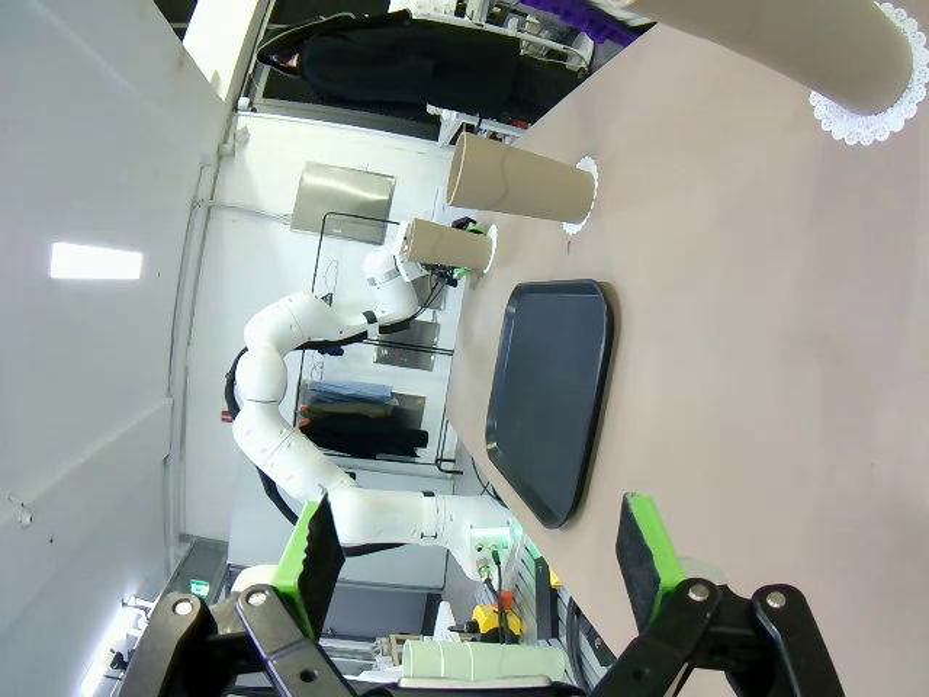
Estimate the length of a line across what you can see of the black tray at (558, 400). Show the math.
Physical size ≈ 26.4 cm
Opposite edges: (529, 509), (568, 281)
Size in the image = √((568 - 529)² + (509 - 281)²) = 231 px
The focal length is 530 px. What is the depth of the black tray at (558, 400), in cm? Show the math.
Depth = focal length × physical size / size in the image = 530 × 26.4 / 231 = 60.6 cm
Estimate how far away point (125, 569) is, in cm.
311.5
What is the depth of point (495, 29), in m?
2.381
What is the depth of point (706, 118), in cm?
36.3
